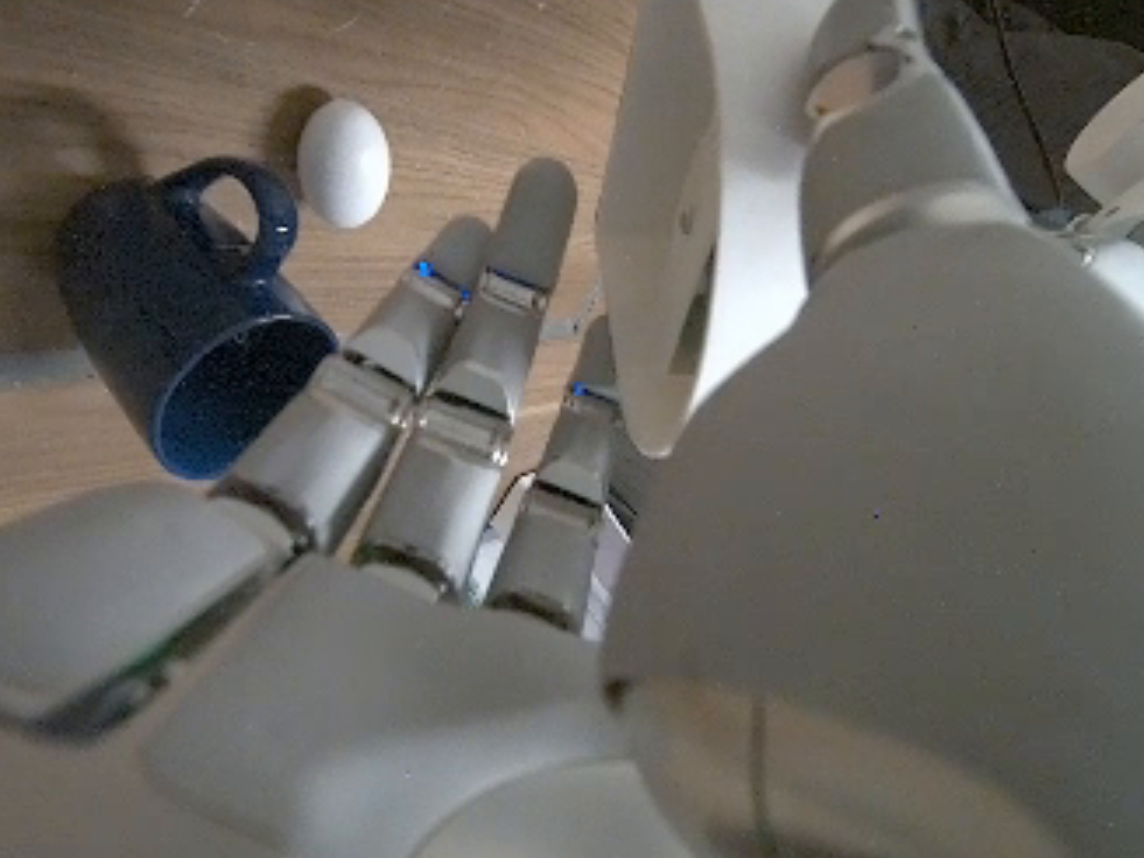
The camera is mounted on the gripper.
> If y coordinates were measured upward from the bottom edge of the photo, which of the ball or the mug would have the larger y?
the ball
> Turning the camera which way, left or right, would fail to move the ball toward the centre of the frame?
right
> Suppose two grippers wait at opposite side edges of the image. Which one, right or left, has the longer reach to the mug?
right
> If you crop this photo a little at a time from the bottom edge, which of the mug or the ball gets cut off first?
the mug
